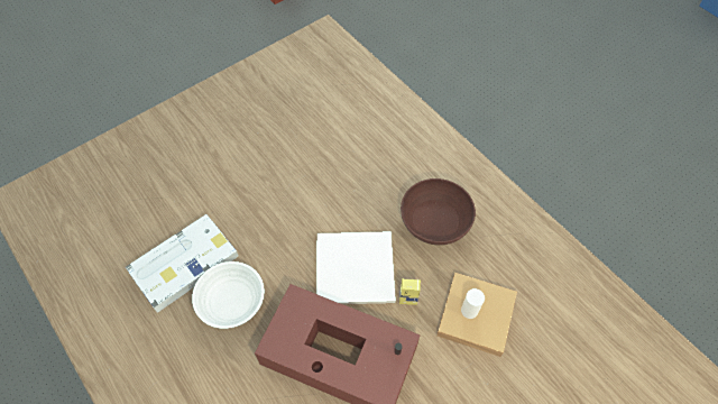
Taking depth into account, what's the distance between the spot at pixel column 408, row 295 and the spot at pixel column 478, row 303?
About 0.09 m.
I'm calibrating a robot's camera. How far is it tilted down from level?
About 58 degrees.
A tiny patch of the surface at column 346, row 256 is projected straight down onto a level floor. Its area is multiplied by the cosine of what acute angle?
About 0 degrees.
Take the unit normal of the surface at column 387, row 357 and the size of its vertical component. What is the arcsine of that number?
About 89 degrees.
